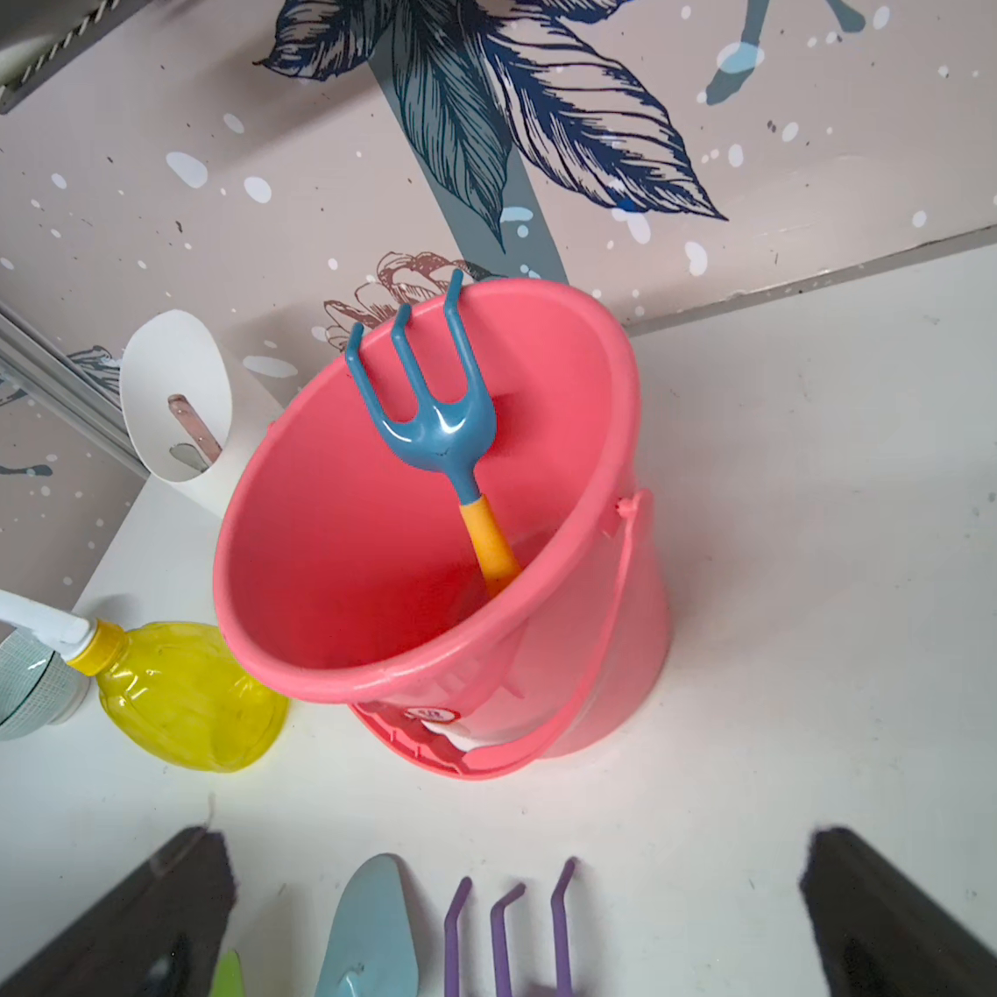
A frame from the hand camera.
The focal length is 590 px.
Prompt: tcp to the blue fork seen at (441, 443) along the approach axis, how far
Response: Approximately 24.6 cm

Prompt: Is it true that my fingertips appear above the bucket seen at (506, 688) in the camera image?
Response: No

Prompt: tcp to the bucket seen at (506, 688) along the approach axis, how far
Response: Approximately 12.6 cm

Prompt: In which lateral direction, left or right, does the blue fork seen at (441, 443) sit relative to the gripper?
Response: Left

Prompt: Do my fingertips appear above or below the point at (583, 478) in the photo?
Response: Below

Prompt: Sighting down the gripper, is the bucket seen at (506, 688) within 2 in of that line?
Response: No

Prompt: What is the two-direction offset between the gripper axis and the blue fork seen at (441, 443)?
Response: 4.5 cm to the left; 2.3 cm down

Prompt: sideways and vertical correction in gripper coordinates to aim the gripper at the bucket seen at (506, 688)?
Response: 0.6 cm to the left; 7.8 cm down

